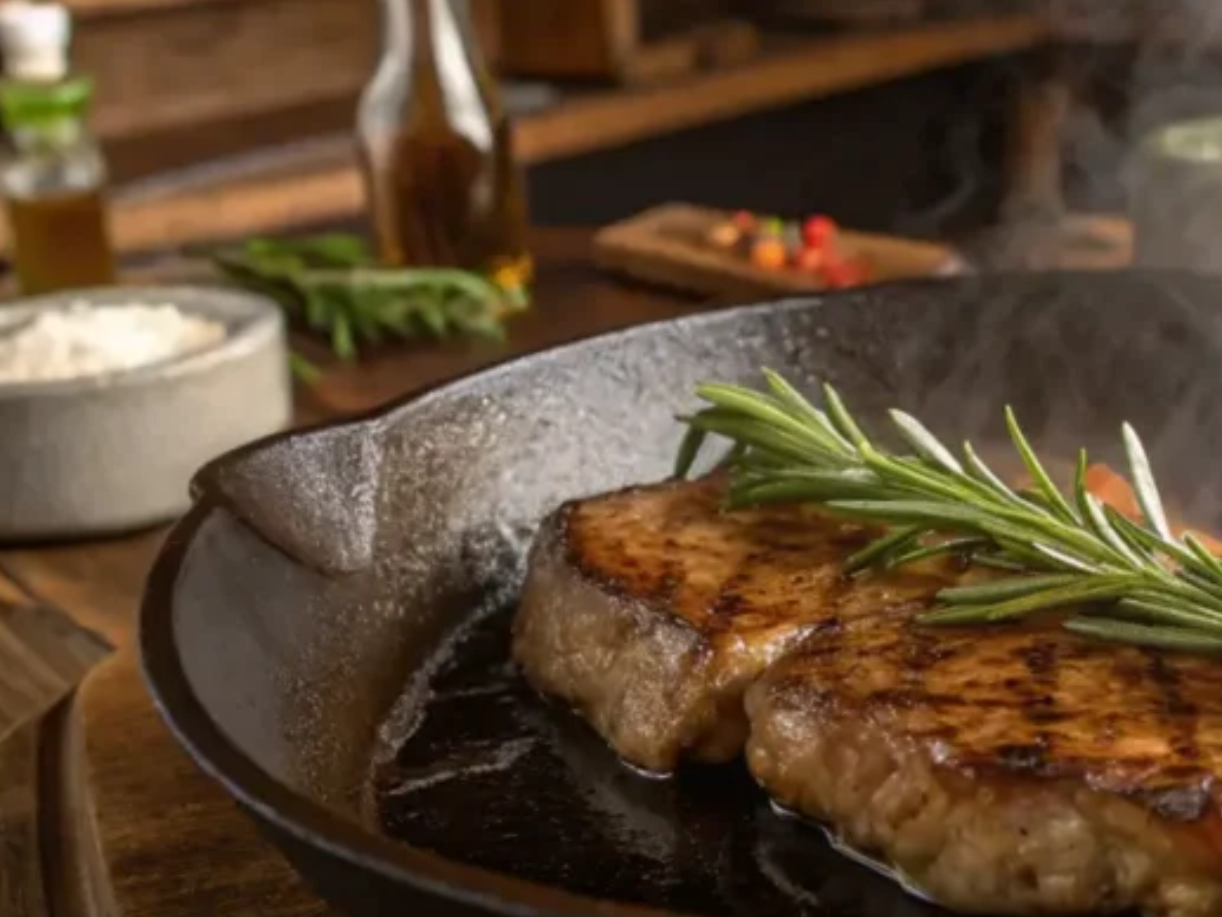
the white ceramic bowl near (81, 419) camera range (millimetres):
826
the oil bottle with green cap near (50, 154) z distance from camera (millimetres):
1004
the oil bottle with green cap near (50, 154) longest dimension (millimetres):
104
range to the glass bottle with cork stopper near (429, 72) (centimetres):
103.5
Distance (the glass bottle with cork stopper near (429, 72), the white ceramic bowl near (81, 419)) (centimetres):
24.9
